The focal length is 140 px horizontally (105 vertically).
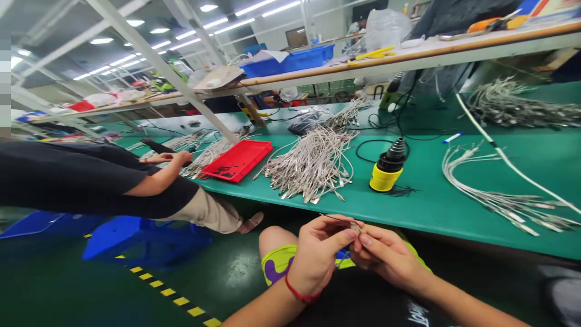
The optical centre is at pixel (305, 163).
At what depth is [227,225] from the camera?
0.927 m

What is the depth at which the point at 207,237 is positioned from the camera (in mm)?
1272

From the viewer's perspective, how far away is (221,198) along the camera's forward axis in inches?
36.92

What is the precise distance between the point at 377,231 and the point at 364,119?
38.44 inches

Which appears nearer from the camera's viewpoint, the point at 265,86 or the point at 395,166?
the point at 395,166

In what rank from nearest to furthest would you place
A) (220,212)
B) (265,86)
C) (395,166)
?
(395,166), (265,86), (220,212)

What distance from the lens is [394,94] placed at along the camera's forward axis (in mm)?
915

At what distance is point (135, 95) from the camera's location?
3.458 feet

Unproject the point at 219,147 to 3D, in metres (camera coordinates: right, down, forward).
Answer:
(-0.583, -0.142, 0.972)

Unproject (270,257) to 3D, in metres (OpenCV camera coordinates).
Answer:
(-0.120, 0.430, 0.493)

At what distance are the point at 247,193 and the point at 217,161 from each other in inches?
14.60

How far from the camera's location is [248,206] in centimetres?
121.4

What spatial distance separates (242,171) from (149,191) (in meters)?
0.325

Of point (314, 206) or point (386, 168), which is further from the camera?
point (314, 206)

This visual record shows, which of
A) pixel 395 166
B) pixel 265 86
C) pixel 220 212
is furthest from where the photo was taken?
pixel 220 212

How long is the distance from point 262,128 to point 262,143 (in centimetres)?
39.6

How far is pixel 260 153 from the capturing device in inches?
32.13

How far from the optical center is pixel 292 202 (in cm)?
57.5

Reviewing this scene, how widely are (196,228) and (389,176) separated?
157.5 cm

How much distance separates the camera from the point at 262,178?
0.709 m

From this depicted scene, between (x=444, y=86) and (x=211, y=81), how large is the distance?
1339 mm

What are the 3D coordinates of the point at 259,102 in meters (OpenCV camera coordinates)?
(-0.794, -1.389, 2.460)
